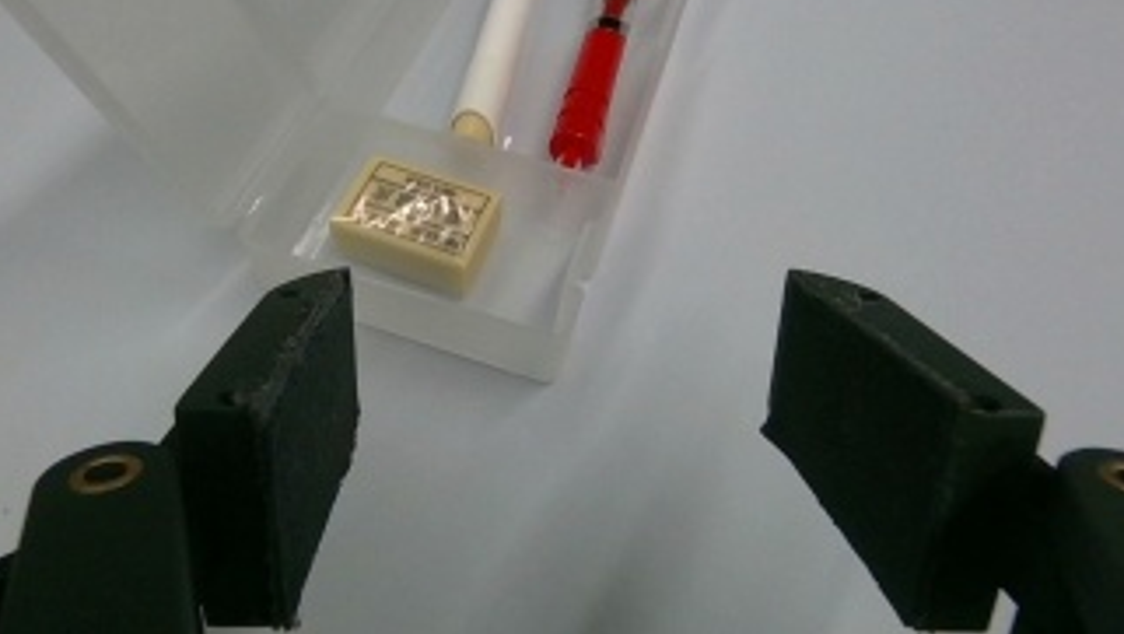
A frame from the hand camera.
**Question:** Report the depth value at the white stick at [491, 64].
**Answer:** 0.200 m

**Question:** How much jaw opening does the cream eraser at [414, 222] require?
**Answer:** 0.034 m

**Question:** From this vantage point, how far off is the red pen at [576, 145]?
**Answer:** 0.181 m

